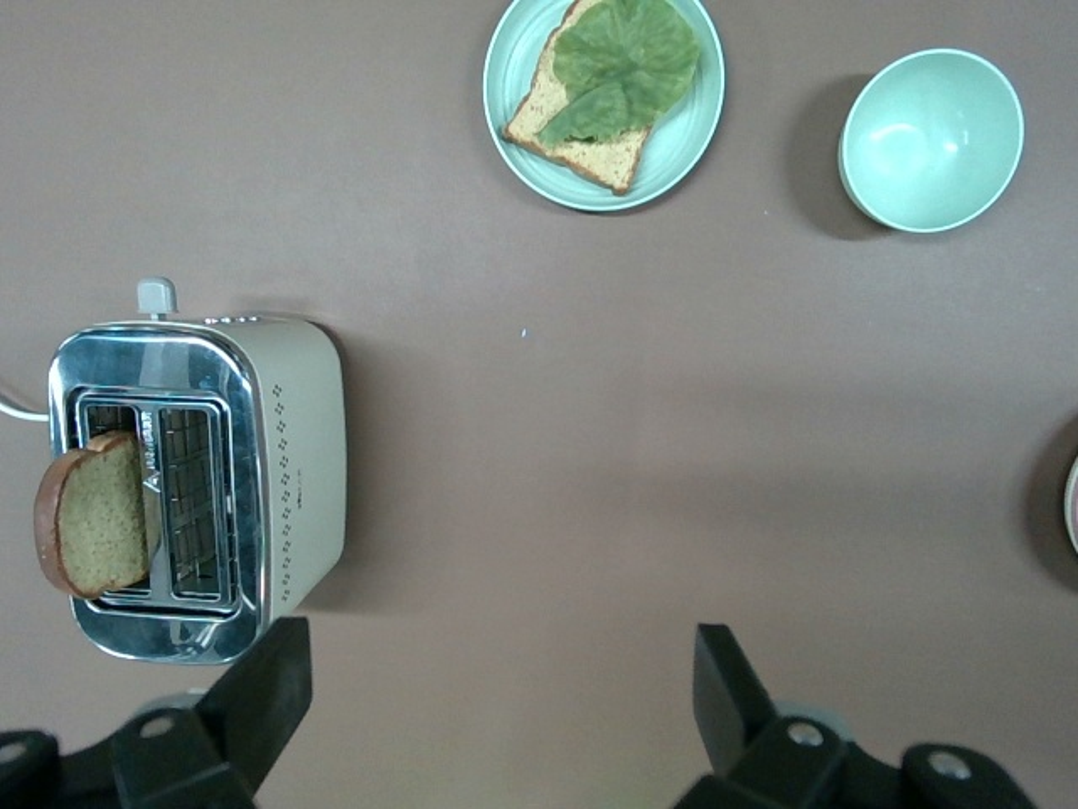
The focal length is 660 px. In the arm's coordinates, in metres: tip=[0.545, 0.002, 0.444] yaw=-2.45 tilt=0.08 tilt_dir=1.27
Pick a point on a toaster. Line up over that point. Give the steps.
Toaster: at (229, 400)
Spot straight below the gripper: (564, 416)
Error right in the picture ≈ -0.217 m
Error up in the picture ≈ 0.038 m
Picture right, in the arm's axes = (cos(yaw), sin(yaw)) = (cos(-2.45), sin(-2.45)) = (-0.770, -0.638)
Picture up, in the arm's axes = (-sin(yaw), cos(yaw)) = (0.638, -0.770)
Move = error right × picture right + error up × picture up = -0.217 × (-0.770, -0.638) + 0.038 × (0.638, -0.770) = (0.191, 0.109) m
Target = tip + move = (0.545, 0.002) + (0.191, 0.109) = (0.736, 0.111) m
Distance to move = √(0.191² + 0.109²) = 0.220 m
Lined up already (within 0.02 m)? 0.220 ≥ 0.02, so no
